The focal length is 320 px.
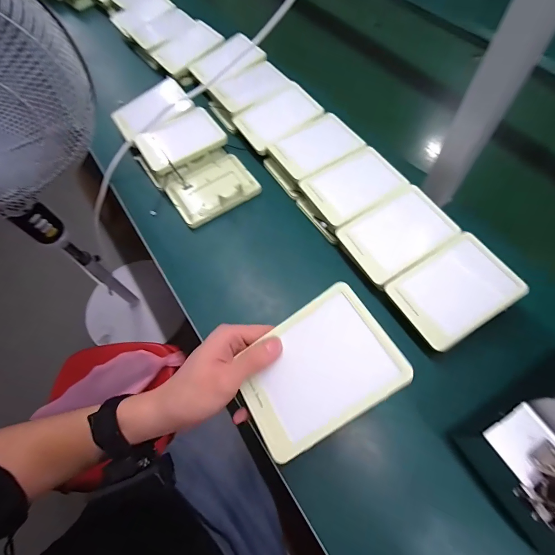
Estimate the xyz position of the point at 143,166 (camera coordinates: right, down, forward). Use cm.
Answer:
(-23.3, -19.2, 55.2)

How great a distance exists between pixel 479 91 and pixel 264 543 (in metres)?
0.628

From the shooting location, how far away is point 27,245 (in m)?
0.699

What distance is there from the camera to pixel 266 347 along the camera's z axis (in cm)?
28.4

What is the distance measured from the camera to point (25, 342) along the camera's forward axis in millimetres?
864

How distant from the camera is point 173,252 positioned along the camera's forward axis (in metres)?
0.502

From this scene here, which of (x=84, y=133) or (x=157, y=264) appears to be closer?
(x=157, y=264)

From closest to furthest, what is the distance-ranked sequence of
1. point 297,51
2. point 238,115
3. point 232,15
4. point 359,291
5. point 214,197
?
point 359,291 → point 214,197 → point 238,115 → point 297,51 → point 232,15

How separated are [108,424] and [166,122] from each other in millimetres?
475

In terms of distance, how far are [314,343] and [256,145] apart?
0.381 m

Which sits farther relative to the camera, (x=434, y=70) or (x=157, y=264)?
(x=434, y=70)

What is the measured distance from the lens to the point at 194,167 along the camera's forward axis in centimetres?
54.3

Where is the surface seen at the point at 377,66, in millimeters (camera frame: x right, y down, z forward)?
(217, -456, 687)

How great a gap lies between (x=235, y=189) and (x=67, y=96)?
27.8cm

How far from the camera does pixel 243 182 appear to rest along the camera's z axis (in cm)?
52.1

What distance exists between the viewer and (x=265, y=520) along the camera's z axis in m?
0.451

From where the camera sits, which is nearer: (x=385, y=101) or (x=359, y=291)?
(x=359, y=291)

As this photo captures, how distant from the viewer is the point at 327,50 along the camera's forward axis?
2.230ft

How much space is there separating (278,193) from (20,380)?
3.000ft

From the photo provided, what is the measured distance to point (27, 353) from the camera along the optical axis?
34.82 inches

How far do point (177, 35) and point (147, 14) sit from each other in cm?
10.7

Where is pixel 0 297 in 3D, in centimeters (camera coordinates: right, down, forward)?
(-64.8, 4.7, 74.3)

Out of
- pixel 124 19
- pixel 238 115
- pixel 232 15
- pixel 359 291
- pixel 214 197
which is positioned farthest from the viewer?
pixel 232 15
